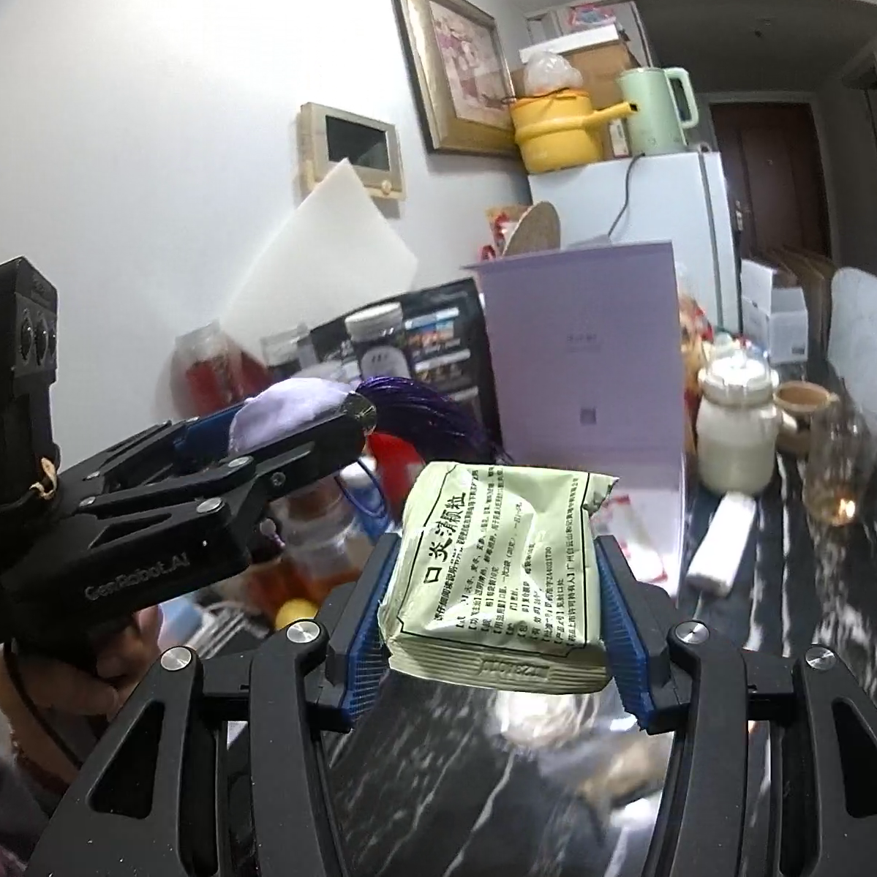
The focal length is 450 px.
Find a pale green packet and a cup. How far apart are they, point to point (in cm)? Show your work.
Pale green packet: pixel (493, 595), depth ≈ 9.5 cm
Cup: pixel (846, 432), depth ≈ 35.3 cm
Gap across the image ≈ 35.1 cm
Depth gap = 35.3 − 9.5 = 25.8 cm
Total distance = √(gap across the image² + depth gap²) = √(35.1² + 25.8²) = 43.6 cm
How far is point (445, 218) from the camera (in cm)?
88.6
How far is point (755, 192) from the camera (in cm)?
293.1
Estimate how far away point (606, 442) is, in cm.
51.5
